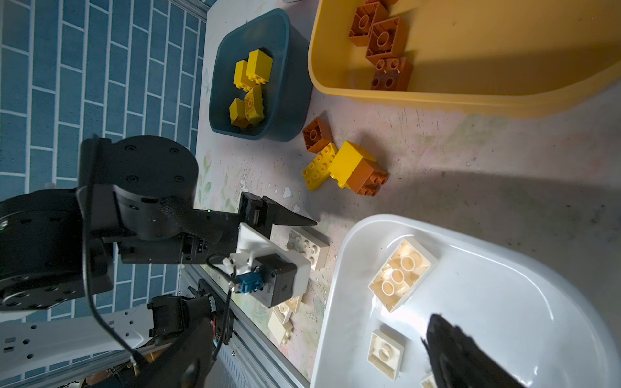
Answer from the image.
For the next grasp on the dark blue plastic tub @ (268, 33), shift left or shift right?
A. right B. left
B.
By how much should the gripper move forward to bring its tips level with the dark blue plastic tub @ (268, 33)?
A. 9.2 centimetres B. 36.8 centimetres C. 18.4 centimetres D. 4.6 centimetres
B.
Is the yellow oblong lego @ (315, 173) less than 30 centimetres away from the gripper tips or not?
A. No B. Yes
B.
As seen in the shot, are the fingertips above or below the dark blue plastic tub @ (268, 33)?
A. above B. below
B.
